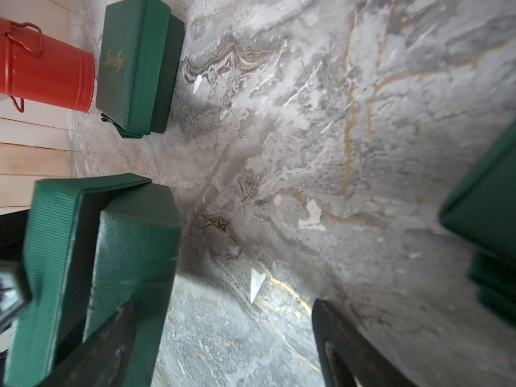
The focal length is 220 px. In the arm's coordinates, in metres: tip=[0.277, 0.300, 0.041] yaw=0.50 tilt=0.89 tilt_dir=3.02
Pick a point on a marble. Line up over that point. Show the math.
Marble: at (341, 105)
Spot straight below the gripper: (268, 292)
Error right in the image ~ 0.037 m
Error up in the image ~ 0.085 m
Image right, in the arm's axes = (cos(yaw), sin(yaw)) = (cos(0.50), sin(0.50)) = (0.878, 0.479)
Image up, in the arm's axes = (-sin(yaw), cos(yaw)) = (-0.479, 0.878)
Move = error right * image right + error up * image up = 0.037 * (0.878, 0.479) + 0.085 * (-0.479, 0.878) = (-0.008, 0.092) m
Goal = tip + move = (0.277, 0.300) + (-0.008, 0.092) = (0.269, 0.392) m
Length of the move = sqrt((-0.008)**2 + 0.092**2) = 0.092 m
Lined up to begin with (within 0.02 m)? 0.092 >= 0.02, so no
